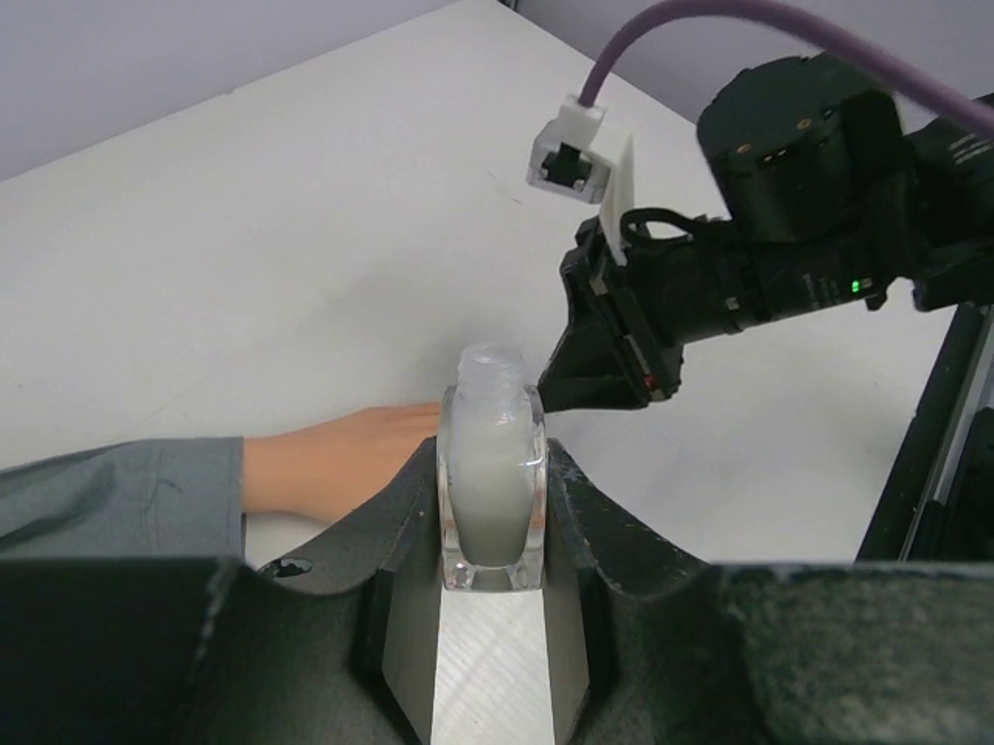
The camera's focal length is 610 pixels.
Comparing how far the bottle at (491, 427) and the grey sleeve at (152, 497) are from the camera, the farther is the grey sleeve.
